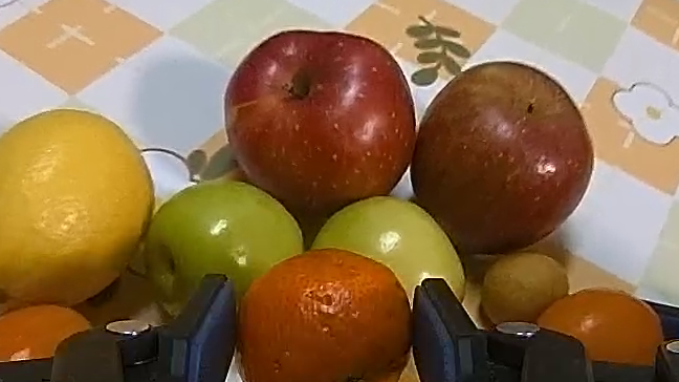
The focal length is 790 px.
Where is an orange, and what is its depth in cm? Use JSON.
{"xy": [326, 320], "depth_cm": 14.5}
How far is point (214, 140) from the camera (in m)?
0.296
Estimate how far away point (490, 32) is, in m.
0.373
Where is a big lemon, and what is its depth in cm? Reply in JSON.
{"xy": [59, 203], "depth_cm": 20.7}
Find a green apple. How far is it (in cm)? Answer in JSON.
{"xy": [233, 231], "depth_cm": 21.9}
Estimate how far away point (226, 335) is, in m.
0.133
